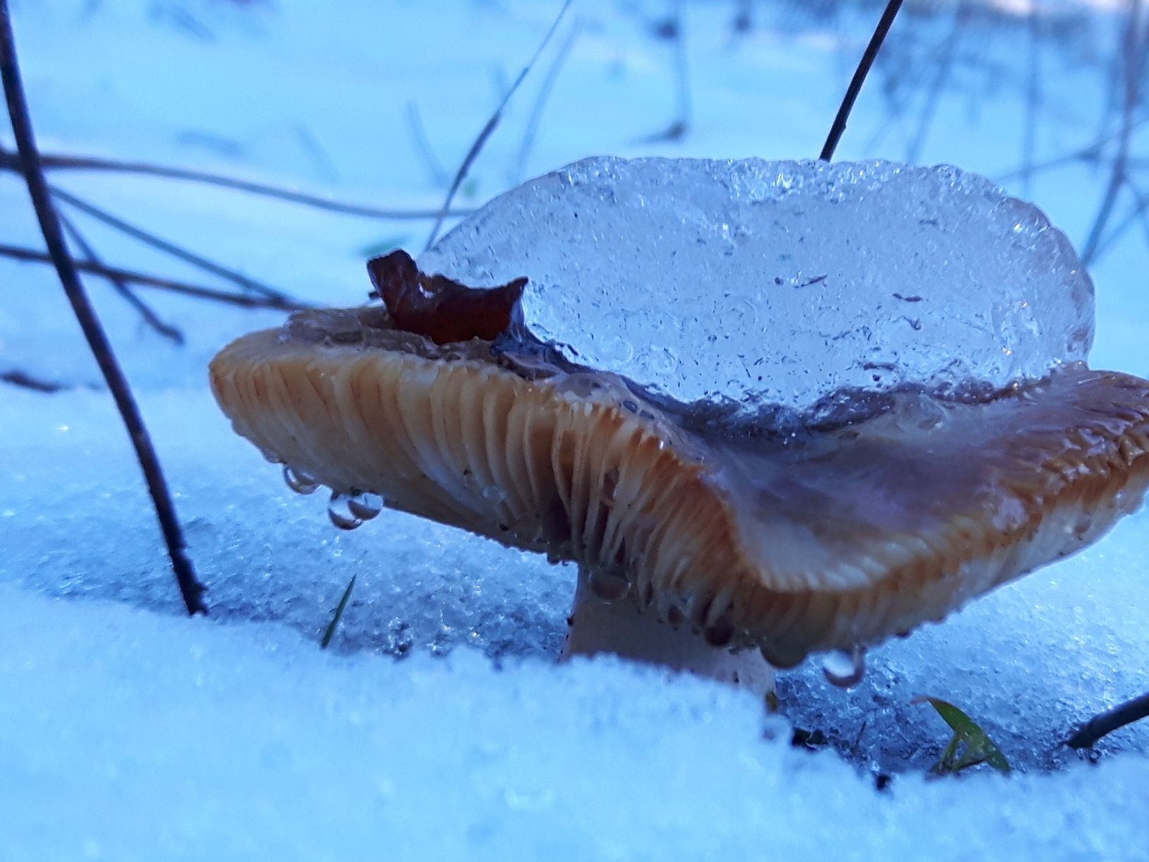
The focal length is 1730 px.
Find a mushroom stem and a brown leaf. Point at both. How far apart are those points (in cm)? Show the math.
Mushroom stem: at (656, 642), depth ≈ 14.8 cm
Brown leaf: at (443, 302), depth ≈ 14.2 cm
Difference in the image plane ≈ 3.4 cm
Depth difference = 14.8 - 14.2 = 0.6 cm
Total distance = sqrt(difference in the image plane^2 + depth difference^2) = sqrt(3.4^2 + 0.6^2) = 3.5 cm
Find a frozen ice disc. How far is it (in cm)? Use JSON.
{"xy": [781, 277], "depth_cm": 14.3}
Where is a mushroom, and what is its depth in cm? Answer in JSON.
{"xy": [707, 471], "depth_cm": 12.5}
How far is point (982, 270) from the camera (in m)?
0.145
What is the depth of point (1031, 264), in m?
0.148
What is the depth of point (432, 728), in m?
0.122
